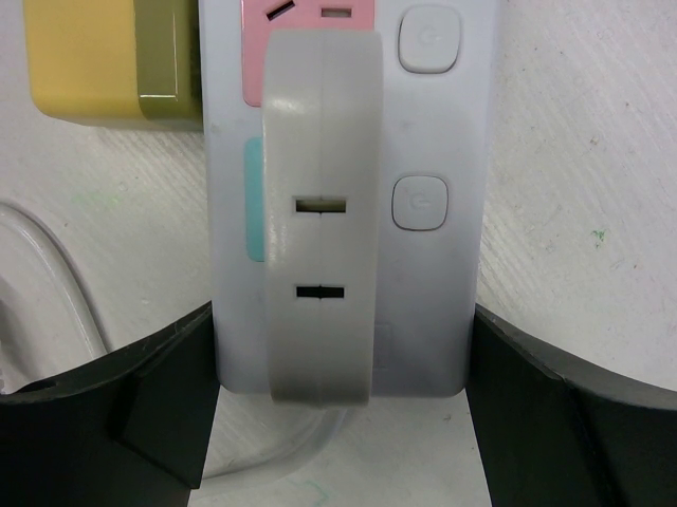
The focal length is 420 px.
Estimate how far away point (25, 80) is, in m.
0.12
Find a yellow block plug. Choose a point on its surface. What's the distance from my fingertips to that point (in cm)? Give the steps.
Where the fingertips would meet: pixel (343, 310), depth ≈ 14.9 cm
Yellow block plug: pixel (107, 58), depth ≈ 10.4 cm
Forward = object depth − fingertip depth = 10.4 − 14.9 = -4.5 cm
Right of the fingertips ≈ -5.9 cm
Down from the fingertips ≈ -6.9 cm
Straight-line distance = √(forward² + right² + down²) = √((-4.5)² + (-5.9)² + (-6.9)²) = 10.1 cm
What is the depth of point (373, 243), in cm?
9.1
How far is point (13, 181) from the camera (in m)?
0.13
